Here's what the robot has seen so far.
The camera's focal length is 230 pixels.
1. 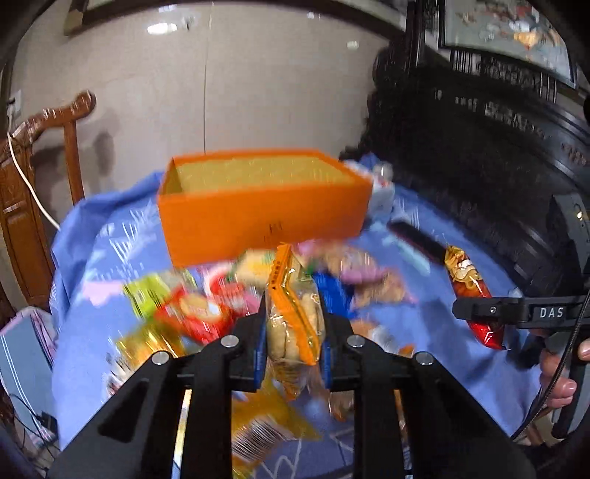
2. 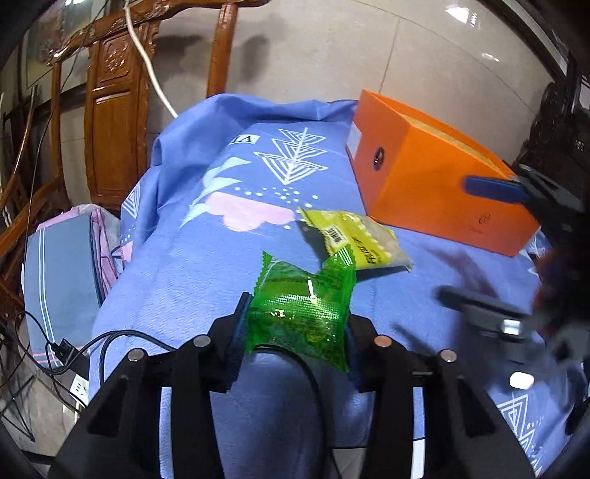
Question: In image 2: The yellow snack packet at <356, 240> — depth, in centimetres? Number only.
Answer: 17.4

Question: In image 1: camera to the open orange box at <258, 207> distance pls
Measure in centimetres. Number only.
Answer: 29.9

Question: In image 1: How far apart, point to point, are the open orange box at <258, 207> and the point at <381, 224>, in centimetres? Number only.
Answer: 28.6

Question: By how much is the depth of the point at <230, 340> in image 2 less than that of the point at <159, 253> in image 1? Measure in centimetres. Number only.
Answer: 25.6

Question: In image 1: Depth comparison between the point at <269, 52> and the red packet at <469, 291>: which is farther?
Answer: point at <269, 52>

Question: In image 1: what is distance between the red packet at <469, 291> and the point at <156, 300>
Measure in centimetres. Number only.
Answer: 31.5

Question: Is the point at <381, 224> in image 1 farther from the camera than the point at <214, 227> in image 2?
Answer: Yes

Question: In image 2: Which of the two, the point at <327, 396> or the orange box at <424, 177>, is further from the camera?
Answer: orange box at <424, 177>

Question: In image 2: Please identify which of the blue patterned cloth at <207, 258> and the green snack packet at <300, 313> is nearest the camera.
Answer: green snack packet

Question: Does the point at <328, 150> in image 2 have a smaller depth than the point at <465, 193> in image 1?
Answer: Yes

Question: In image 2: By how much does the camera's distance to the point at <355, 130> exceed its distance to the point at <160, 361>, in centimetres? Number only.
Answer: 26.1

